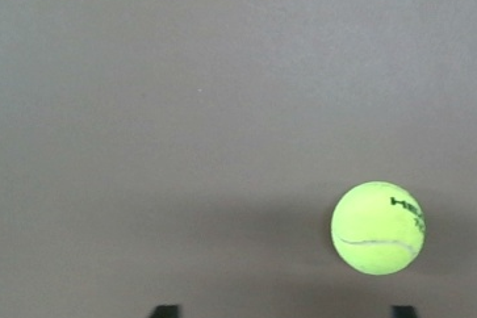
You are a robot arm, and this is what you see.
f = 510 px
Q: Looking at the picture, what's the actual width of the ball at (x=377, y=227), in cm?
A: 6.5
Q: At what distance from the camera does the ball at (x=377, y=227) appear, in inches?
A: 13.3
